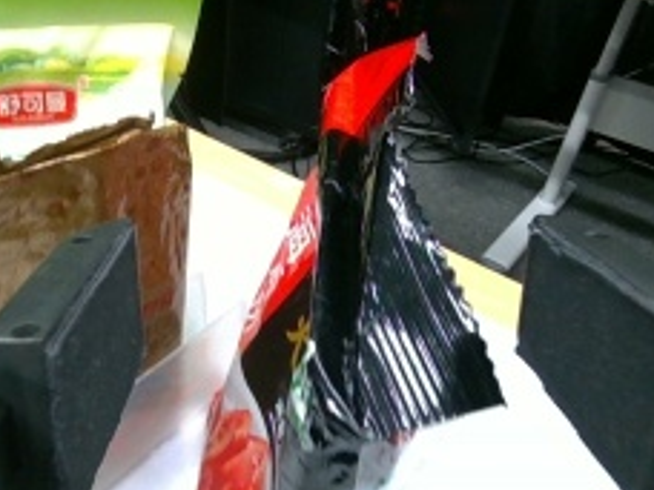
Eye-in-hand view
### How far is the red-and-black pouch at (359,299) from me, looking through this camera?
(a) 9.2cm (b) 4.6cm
(a) 9.2cm

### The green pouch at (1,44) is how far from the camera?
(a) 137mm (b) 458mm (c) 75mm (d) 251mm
(d) 251mm

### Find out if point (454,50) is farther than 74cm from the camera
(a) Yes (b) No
(a) Yes

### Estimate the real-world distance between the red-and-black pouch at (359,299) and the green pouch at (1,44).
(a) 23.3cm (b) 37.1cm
(a) 23.3cm

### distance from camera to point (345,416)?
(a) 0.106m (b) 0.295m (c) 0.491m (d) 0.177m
(a) 0.106m

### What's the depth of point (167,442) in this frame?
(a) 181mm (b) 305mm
(b) 305mm

